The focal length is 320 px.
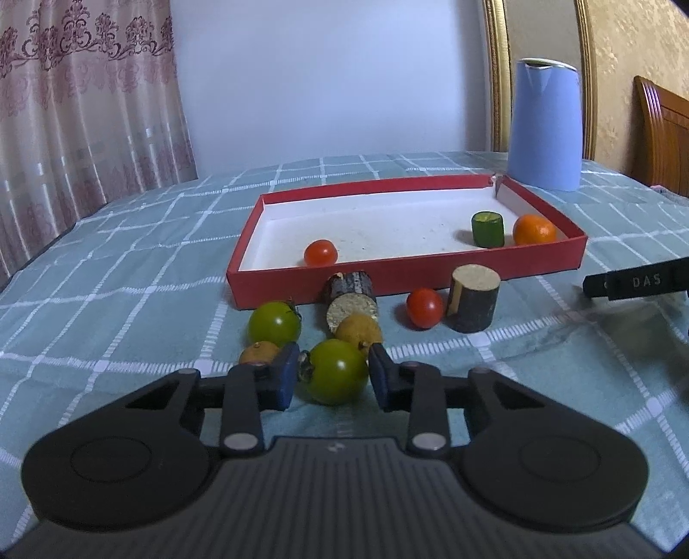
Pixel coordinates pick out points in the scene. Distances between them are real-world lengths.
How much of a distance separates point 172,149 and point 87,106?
0.52 m

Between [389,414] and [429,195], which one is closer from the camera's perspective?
[389,414]

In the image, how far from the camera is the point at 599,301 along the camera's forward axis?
19.7 centimetres

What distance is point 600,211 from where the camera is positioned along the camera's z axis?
1.149ft

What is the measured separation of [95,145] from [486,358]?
3.805ft

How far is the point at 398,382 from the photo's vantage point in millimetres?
99

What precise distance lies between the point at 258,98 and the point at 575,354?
1260 millimetres

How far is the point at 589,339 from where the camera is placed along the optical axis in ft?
0.53

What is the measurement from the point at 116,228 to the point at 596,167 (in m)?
1.08

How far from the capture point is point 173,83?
107.7 centimetres

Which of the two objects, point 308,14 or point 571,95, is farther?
point 308,14

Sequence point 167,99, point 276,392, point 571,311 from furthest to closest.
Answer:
1. point 167,99
2. point 571,311
3. point 276,392

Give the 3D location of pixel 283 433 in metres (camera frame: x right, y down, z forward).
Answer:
(-0.025, 0.080, 0.143)

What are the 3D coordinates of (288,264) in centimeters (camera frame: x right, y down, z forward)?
(-4.2, -0.6, 29.2)

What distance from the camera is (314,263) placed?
0.26 meters

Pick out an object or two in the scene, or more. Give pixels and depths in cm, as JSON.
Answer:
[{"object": "loose red tomato", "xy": [424, 306], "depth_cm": 19.9}, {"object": "red tray", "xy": [405, 283], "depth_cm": 23.2}, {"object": "orange", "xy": [533, 231], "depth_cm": 25.3}, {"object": "table", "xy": [129, 275], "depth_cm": 30.8}, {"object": "red cherry tomato", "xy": [321, 252], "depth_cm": 26.2}, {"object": "small brownish fruit", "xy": [260, 353], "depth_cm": 16.7}]

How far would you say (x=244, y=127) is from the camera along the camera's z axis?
116.1 centimetres

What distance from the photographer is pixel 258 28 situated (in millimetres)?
933
